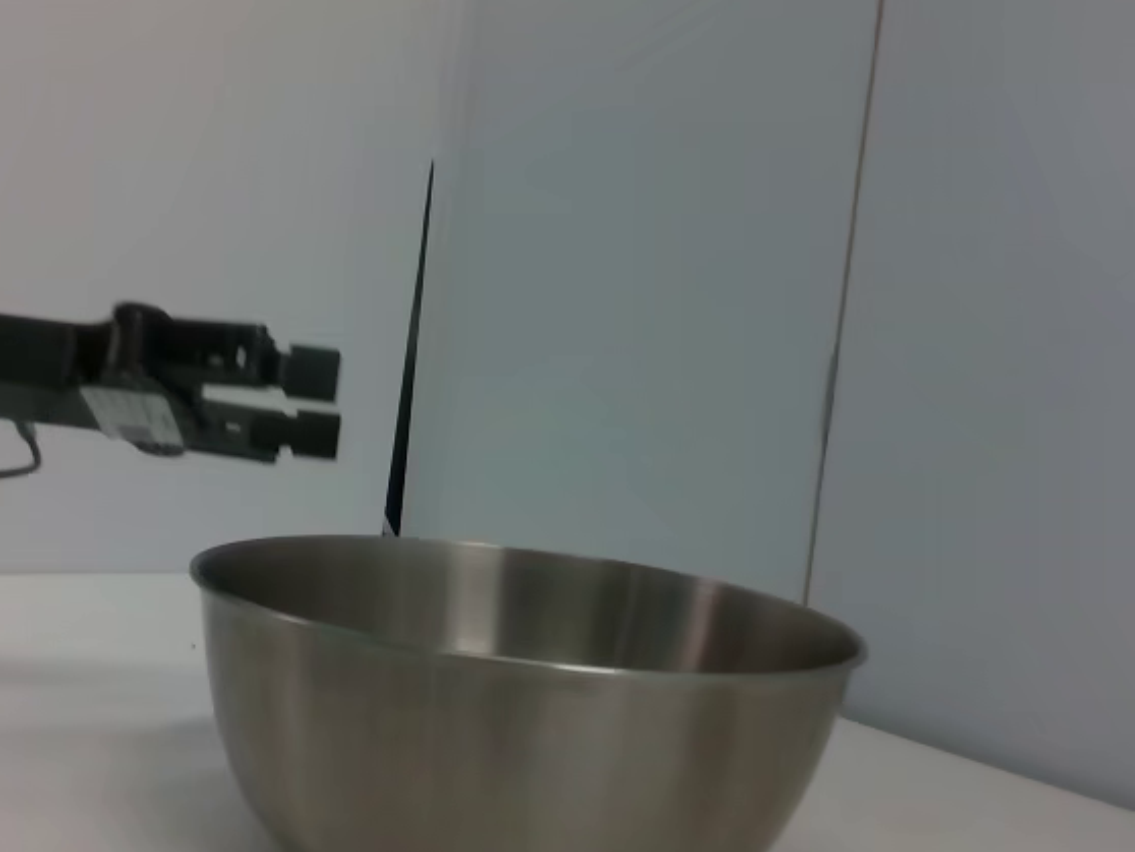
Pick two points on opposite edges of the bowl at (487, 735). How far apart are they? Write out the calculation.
Actual span ≈ 17.8 cm
Edge pixels: (214, 704), (810, 775)
Span in pixels = √((810 - 214)² + (775 - 704)²) = 600 px
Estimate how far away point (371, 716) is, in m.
0.326
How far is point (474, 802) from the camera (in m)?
0.325
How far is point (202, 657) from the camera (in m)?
0.648
